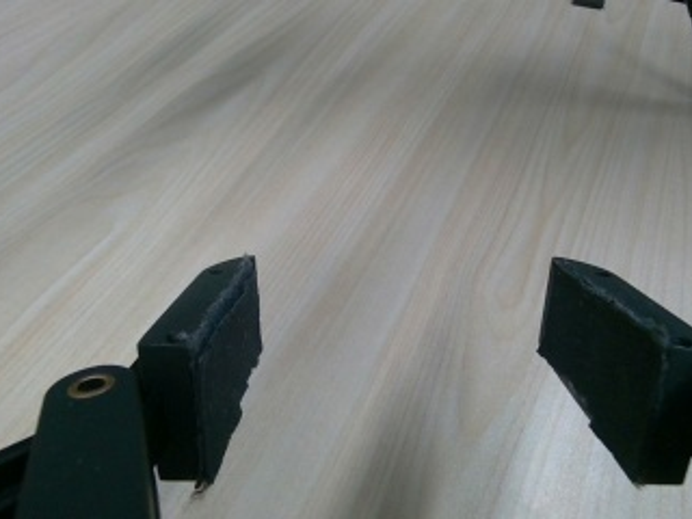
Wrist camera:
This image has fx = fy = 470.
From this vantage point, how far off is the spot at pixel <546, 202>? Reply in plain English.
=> The depth of the spot at pixel <546, 202> is 8.2 inches.
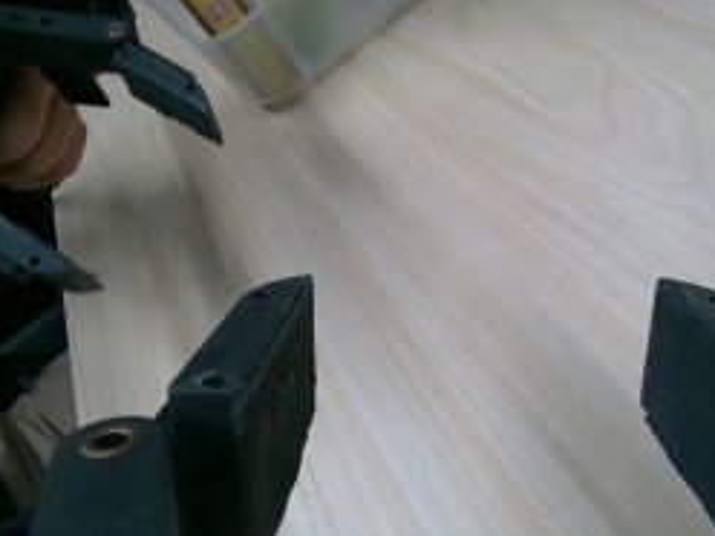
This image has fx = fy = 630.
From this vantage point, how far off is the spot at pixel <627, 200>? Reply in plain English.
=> The depth of the spot at pixel <627, 200> is 7.6 inches.
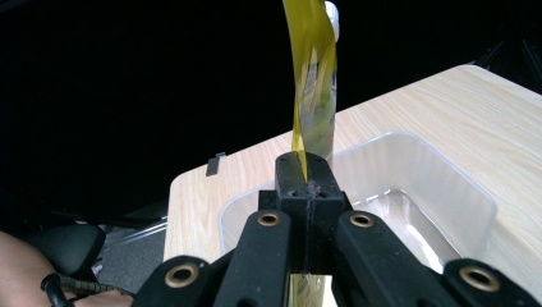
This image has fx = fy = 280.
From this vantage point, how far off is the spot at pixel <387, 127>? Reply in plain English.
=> The depth of the spot at pixel <387, 127> is 18.0 inches.
